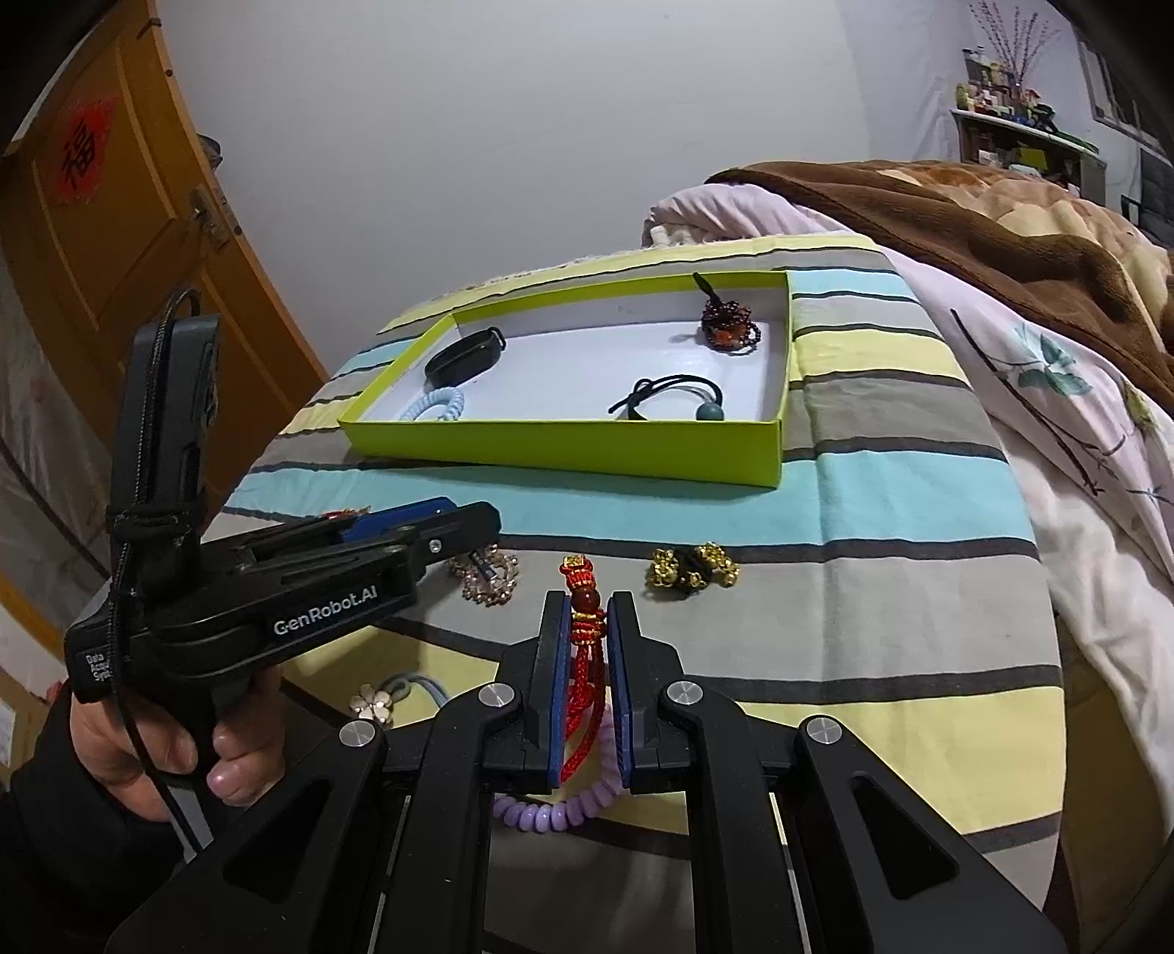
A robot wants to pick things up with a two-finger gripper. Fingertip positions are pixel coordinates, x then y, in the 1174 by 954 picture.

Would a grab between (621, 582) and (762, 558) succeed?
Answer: No

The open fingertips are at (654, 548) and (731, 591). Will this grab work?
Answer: No

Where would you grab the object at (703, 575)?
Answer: [[688, 531], [695, 613]]

